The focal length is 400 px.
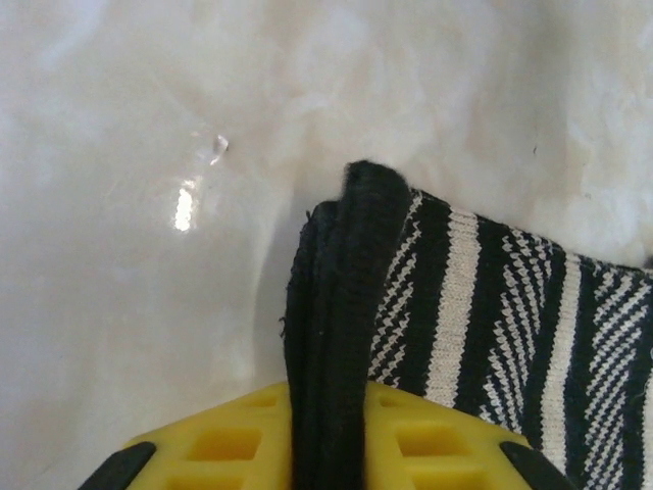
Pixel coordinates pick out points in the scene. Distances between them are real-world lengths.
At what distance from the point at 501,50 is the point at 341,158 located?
75 millimetres

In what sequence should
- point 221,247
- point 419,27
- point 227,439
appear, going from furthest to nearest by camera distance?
1. point 419,27
2. point 221,247
3. point 227,439

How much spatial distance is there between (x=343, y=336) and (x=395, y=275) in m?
0.035

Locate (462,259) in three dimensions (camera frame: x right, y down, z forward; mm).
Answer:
(38, 3, 113)

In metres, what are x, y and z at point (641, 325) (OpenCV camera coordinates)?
(0.113, 0.027, 0.142)

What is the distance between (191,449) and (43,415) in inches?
1.38

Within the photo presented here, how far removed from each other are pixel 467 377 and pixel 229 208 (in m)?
0.078

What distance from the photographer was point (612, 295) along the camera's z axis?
13.9 cm

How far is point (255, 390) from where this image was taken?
0.306 feet

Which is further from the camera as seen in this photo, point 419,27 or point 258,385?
point 419,27

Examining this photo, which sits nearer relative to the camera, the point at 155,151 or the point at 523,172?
the point at 155,151

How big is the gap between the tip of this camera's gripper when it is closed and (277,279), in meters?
0.031

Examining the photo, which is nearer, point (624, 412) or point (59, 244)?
point (59, 244)

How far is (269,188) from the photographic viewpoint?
98mm

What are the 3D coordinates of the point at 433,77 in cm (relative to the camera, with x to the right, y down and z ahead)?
(3.2, -5.2, 12.1)

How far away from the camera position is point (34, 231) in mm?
77

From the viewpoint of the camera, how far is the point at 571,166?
14.5 cm

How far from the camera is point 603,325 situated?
136 mm

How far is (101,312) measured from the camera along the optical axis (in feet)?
0.267

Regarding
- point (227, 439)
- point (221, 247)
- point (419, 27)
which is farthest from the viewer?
point (419, 27)

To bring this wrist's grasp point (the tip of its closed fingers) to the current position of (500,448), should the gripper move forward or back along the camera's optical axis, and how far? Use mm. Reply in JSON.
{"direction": "back", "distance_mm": 31}

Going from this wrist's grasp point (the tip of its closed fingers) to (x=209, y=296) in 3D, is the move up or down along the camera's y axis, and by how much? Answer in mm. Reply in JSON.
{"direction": "up", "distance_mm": 25}

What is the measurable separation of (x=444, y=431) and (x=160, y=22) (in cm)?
10.3

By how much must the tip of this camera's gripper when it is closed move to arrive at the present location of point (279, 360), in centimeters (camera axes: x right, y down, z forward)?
(-1.2, -0.9, 0.2)

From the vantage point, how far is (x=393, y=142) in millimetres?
113

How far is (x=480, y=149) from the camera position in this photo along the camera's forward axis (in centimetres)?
12.7

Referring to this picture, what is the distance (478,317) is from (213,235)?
76 millimetres
